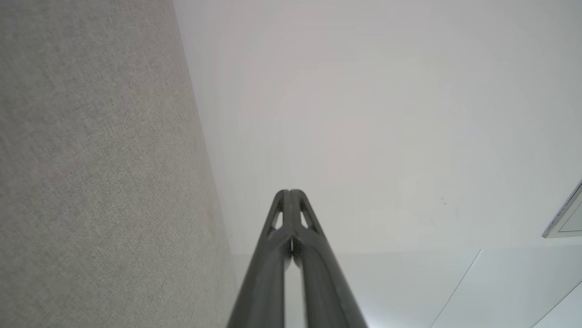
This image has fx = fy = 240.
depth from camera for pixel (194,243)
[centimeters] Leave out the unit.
32.4
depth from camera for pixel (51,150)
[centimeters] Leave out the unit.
13.9
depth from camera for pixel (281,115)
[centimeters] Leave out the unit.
52.9
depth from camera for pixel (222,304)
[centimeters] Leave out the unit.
42.6
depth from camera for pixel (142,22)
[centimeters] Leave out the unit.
23.4
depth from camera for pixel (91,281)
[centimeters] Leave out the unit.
16.0
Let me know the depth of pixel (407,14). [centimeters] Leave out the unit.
44.9
